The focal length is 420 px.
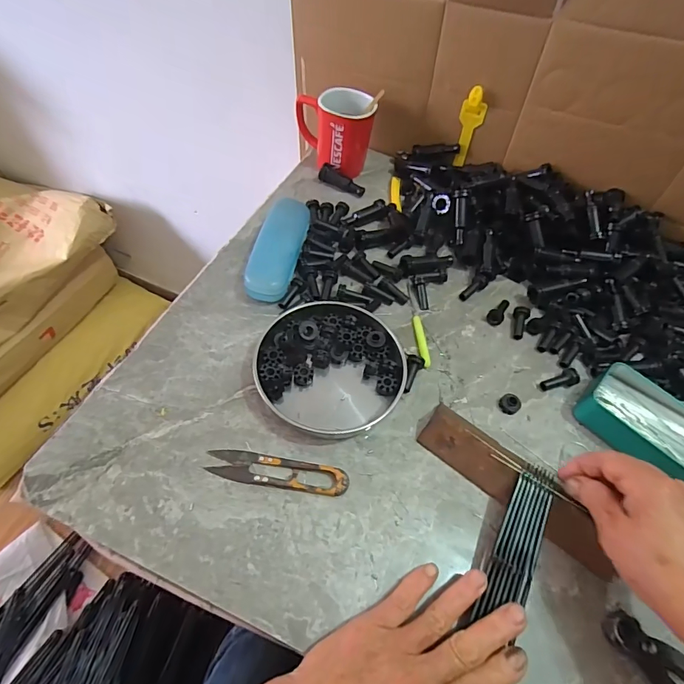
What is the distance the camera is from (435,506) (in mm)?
354

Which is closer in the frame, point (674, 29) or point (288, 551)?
point (288, 551)

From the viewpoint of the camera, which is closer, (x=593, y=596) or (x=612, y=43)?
(x=593, y=596)

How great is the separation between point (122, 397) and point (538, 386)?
0.407 metres

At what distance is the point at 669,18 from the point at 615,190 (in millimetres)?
190

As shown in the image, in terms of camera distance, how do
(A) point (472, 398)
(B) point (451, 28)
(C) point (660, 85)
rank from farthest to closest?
(B) point (451, 28)
(C) point (660, 85)
(A) point (472, 398)

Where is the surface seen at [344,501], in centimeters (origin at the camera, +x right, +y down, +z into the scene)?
(0.2, 13.2, 34.7)

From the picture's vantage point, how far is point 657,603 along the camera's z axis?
259mm

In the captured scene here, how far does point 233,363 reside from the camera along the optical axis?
411 mm

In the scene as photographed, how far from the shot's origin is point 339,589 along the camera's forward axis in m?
0.313

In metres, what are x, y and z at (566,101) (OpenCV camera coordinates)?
(0.277, -0.296, 0.517)

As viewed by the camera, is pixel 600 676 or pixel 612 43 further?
pixel 612 43

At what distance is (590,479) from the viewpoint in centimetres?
32.9

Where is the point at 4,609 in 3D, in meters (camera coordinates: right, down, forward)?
(-0.715, 0.567, 0.888)

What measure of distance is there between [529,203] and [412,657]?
1.696ft

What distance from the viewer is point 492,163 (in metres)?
0.586

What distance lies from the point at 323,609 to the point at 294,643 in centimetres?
2.8

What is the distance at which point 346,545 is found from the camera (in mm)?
330

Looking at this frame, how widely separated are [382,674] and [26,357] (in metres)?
1.078

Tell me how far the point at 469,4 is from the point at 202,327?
0.475 meters

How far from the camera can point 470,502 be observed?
0.360 metres

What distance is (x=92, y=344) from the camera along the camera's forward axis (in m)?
1.185

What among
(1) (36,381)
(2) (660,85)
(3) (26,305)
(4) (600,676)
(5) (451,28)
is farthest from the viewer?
(1) (36,381)
